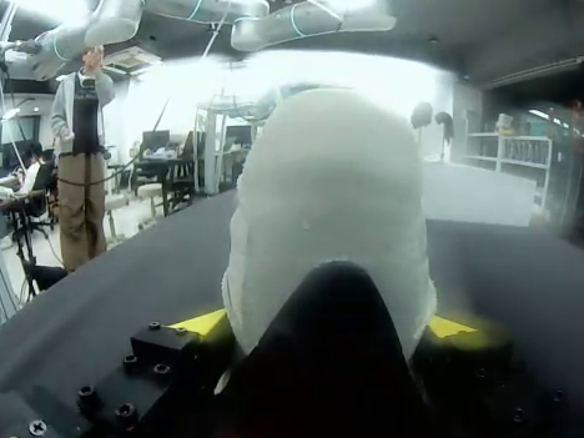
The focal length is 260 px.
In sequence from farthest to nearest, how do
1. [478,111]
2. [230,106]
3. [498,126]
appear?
[478,111]
[498,126]
[230,106]

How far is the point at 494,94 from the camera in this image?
368.1 cm

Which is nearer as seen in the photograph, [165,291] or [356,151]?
[356,151]

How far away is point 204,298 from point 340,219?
135 millimetres

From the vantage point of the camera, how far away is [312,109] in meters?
0.080

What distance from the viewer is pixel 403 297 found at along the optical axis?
7.9cm

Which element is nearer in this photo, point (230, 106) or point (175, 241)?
point (175, 241)

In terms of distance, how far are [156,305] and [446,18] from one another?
13.522 ft

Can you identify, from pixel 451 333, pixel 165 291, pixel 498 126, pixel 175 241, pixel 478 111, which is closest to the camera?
pixel 451 333

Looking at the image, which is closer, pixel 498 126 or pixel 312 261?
pixel 312 261

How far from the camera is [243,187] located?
8.6cm

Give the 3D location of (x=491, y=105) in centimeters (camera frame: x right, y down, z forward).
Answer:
(390.0, -233.4, 379.8)

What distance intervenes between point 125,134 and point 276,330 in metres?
5.878

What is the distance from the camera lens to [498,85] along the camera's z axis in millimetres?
3374

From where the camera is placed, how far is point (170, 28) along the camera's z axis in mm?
3345

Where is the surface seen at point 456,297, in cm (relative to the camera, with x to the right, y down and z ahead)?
(12.6, 6.2, 17.0)

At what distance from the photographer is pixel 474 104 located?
3.927 metres

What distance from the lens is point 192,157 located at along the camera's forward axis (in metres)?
2.208

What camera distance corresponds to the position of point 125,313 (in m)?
0.145

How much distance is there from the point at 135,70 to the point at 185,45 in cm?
126.0

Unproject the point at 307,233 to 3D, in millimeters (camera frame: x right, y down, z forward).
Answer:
(5, 4, 79)

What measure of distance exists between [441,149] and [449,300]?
16.647ft

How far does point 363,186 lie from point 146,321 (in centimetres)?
15.3
